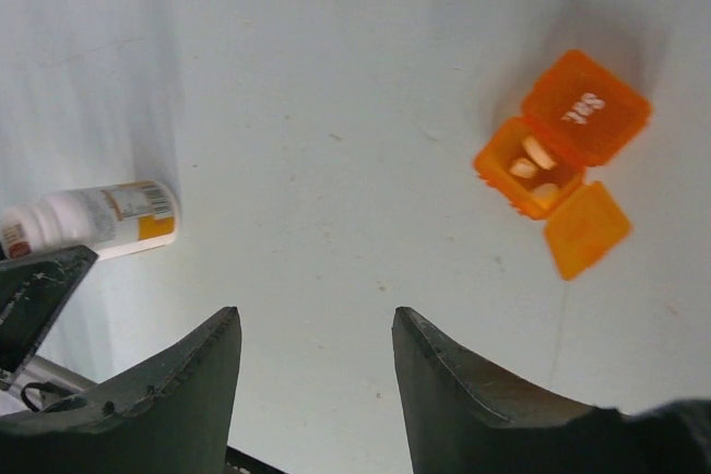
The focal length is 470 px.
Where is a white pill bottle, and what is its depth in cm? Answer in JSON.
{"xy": [119, 218], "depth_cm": 30.2}
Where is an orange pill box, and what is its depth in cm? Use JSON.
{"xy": [585, 111], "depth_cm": 17.3}
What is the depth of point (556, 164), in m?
0.18
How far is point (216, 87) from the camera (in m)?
0.30
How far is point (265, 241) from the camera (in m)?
0.31
